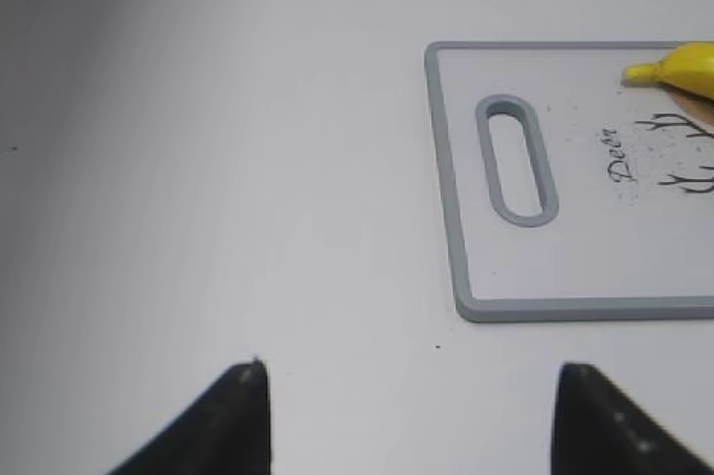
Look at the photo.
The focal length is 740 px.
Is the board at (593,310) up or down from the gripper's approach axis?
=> down
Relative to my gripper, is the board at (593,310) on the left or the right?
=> right
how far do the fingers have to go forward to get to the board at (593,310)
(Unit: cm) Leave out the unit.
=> 25.3
